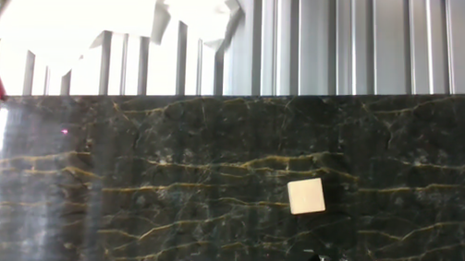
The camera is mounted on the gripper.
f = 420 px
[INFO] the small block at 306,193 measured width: 33 millimeters
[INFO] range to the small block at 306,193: 395 millimeters
